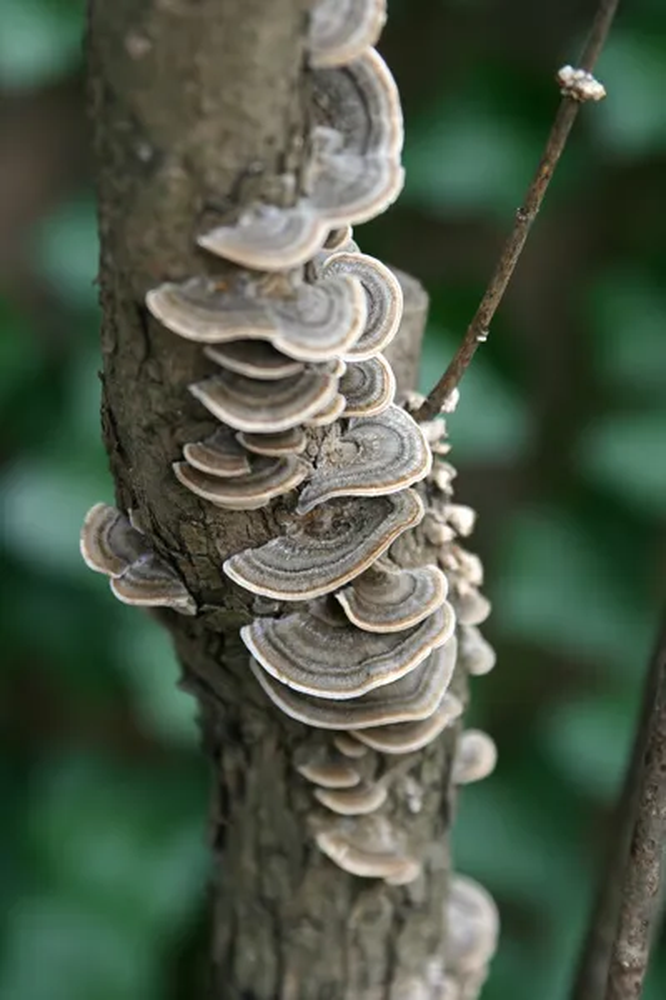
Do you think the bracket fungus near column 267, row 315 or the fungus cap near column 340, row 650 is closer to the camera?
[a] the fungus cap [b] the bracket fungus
b

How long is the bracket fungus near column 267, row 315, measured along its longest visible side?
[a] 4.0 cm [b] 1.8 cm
a

